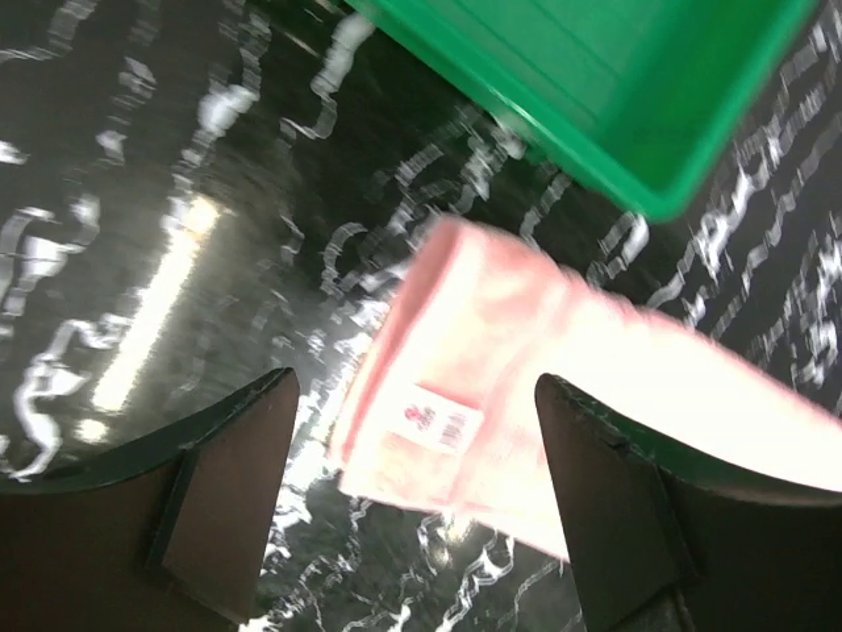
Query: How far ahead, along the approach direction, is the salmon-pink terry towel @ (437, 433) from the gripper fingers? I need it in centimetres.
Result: The salmon-pink terry towel @ (437, 433) is 5.9 centimetres ahead.
